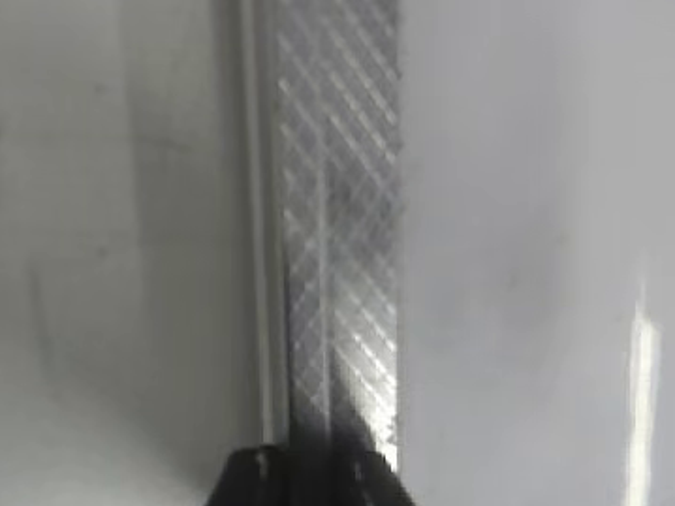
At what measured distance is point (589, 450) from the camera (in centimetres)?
13.3

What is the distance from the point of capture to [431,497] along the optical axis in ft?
0.418

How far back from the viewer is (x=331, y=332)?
109 mm

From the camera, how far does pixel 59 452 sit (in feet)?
0.375

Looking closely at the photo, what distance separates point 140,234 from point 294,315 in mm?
21

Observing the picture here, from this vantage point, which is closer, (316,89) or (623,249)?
(316,89)

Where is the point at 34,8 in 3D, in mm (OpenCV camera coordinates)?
(-33, -27, 101)

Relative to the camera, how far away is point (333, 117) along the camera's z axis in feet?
0.344

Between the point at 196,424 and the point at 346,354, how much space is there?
0.022 metres

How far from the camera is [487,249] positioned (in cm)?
12.1

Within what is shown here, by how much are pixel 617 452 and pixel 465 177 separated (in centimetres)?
4.8

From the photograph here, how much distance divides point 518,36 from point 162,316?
0.055 meters

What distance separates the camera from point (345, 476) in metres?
0.107

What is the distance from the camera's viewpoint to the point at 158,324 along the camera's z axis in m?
0.111

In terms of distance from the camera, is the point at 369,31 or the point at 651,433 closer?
the point at 369,31

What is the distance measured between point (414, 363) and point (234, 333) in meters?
0.025

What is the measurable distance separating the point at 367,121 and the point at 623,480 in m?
0.068

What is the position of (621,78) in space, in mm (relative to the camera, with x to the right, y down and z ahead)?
(36, -22, 121)

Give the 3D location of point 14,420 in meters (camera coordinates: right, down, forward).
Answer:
(-0.040, 0.021, 0.112)

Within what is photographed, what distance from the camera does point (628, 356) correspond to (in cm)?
13.2
